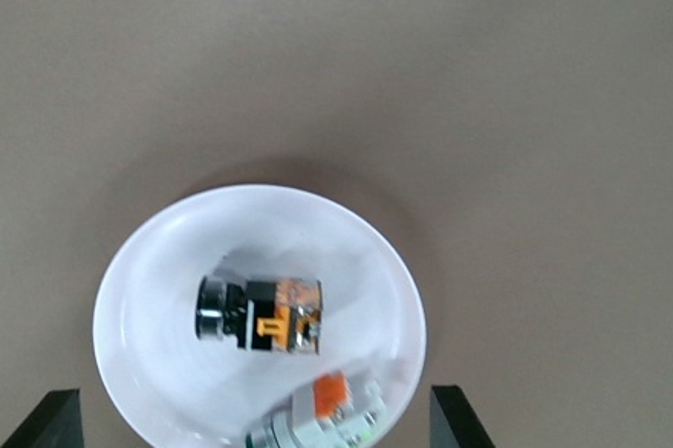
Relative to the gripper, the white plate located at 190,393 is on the left.
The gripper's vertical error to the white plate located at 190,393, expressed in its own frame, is 9.1 centimeters down.
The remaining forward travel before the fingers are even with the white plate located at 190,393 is 18.7 centimeters.
